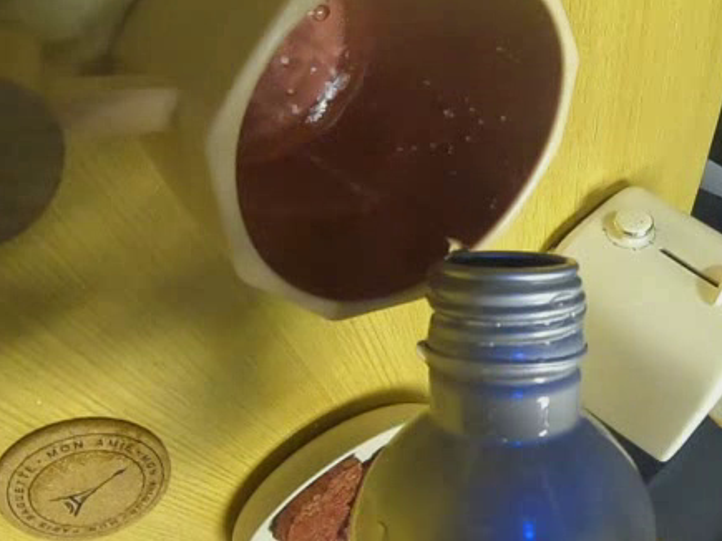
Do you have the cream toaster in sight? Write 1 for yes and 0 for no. 1
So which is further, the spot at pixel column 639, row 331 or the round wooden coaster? the spot at pixel column 639, row 331
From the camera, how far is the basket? I don't see any basket in this image.
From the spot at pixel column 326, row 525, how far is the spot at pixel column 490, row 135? approximately 32.8 cm
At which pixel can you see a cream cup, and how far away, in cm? column 389, row 126, 15.4 cm
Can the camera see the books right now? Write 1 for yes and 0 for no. 0
